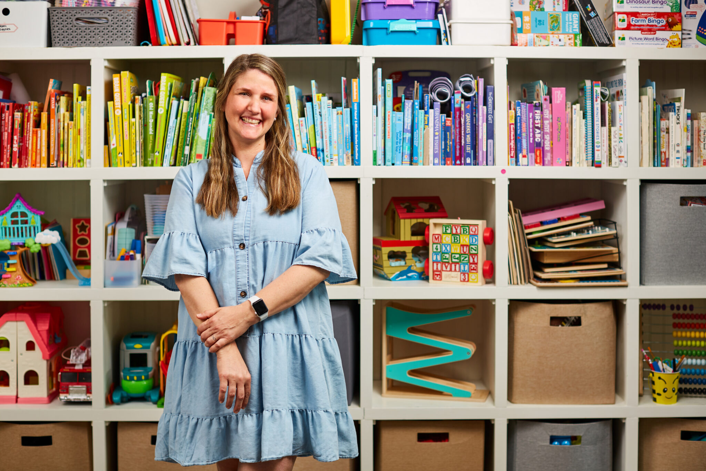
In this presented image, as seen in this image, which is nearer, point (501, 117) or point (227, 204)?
point (227, 204)

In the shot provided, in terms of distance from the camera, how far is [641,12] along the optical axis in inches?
84.5

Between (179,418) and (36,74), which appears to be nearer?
(179,418)

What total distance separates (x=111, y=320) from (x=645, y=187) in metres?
2.00

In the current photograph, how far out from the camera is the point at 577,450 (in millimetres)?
2143

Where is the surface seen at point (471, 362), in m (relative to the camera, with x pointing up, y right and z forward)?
(-0.52, 0.48, 2.48)

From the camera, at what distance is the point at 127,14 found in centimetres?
212

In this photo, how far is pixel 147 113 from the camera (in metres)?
2.13

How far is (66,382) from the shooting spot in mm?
2176

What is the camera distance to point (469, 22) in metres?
2.10

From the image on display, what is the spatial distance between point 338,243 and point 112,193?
3.86 ft

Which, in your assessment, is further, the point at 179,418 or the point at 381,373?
the point at 381,373

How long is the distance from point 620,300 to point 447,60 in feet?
3.66

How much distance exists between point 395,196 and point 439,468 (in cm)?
102

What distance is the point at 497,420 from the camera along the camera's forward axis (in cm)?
215

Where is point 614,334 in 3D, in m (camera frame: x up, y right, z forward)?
(-0.35, 0.94, 2.17)

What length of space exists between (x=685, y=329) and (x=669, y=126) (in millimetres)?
754

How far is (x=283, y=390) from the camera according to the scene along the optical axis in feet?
4.50

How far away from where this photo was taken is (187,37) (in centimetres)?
215

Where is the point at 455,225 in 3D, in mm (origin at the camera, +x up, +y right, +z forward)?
(36, 366, 2166)

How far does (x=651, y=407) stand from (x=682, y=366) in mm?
213
